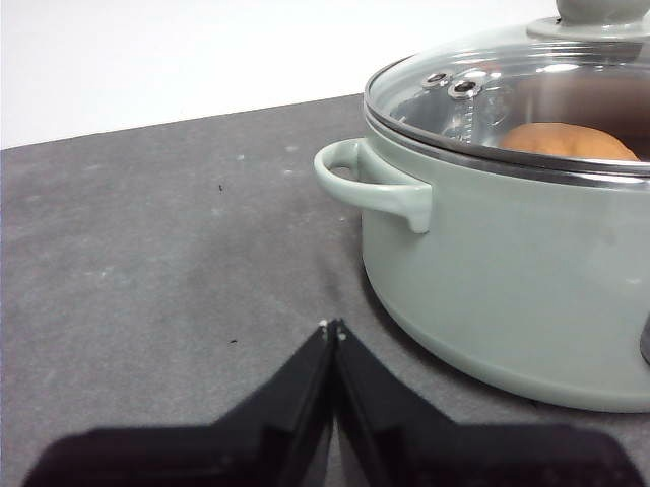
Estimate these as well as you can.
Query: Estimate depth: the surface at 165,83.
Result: 28 inches
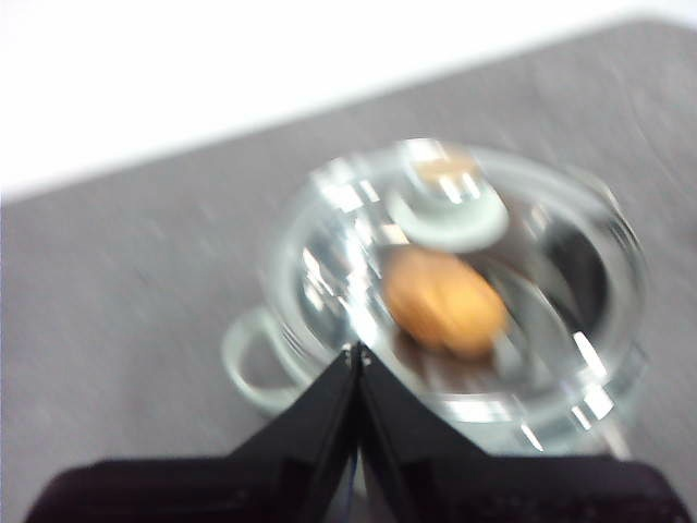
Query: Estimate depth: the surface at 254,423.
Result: 16 inches
